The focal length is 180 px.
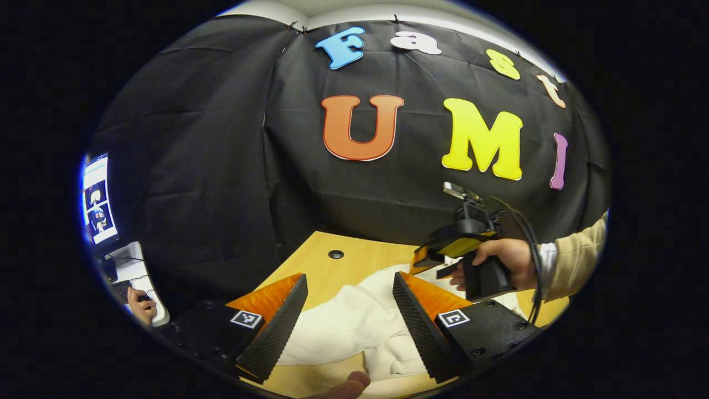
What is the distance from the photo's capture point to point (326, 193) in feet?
2.204

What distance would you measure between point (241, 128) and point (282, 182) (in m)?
0.327

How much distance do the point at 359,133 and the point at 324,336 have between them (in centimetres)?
66.5

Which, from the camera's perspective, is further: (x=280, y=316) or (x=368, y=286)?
(x=368, y=286)

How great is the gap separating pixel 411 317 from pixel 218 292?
93.6cm

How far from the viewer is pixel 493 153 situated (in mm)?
449

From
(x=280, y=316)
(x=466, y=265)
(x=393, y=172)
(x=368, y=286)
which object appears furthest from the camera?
(x=393, y=172)

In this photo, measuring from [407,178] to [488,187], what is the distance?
0.306 meters

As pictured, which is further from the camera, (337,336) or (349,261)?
(349,261)

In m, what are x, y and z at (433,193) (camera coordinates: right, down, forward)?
(0.273, -0.048, 0.563)

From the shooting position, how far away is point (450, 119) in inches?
18.59

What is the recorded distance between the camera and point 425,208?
586mm

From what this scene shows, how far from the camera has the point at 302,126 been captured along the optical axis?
0.602 m

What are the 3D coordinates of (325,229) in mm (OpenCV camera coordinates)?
(-126, 117, 756)

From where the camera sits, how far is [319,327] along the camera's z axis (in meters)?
0.267

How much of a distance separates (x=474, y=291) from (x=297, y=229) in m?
0.743

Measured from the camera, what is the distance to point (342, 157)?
0.616 m

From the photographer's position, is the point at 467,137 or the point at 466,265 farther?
the point at 467,137

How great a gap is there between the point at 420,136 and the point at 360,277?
537mm

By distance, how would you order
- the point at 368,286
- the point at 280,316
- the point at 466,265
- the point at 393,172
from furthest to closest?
1. the point at 393,172
2. the point at 368,286
3. the point at 466,265
4. the point at 280,316

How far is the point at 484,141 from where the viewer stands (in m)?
0.448

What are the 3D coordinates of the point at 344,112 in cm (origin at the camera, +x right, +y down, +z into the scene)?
(-3.5, -39.1, 56.8)

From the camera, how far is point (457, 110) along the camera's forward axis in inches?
17.67
